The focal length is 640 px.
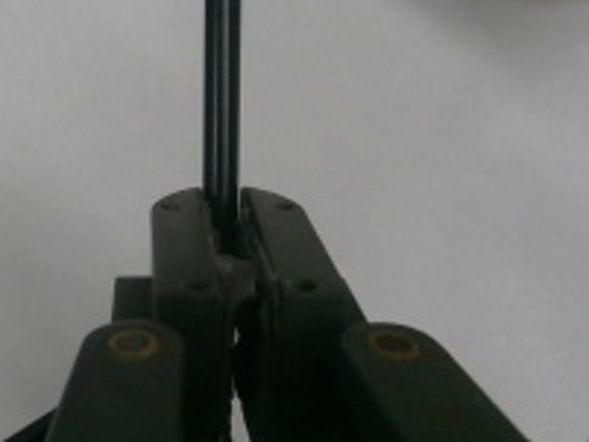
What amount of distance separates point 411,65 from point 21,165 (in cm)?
13.7

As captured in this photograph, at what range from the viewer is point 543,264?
21.9 cm

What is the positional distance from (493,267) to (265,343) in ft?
0.494

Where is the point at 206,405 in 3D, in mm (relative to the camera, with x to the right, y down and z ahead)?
(-11, 24, 81)

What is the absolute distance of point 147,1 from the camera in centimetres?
21.9

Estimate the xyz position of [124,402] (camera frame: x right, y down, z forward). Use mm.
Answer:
(-17, 18, 62)

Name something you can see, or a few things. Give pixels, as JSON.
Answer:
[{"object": "thin black rod", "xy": [221, 42]}]

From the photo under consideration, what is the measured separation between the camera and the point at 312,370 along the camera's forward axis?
0.266 ft

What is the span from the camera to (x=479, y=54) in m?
0.223

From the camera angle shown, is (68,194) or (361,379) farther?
(68,194)

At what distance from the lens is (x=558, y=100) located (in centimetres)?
22.3

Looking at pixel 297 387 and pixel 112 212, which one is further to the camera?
pixel 112 212

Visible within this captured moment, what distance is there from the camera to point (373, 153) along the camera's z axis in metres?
0.219

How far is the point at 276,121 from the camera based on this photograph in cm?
21.8

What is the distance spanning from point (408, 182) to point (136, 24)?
0.108 metres

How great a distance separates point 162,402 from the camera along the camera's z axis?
0.063m

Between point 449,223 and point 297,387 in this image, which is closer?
point 297,387

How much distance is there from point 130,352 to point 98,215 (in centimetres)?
15.2
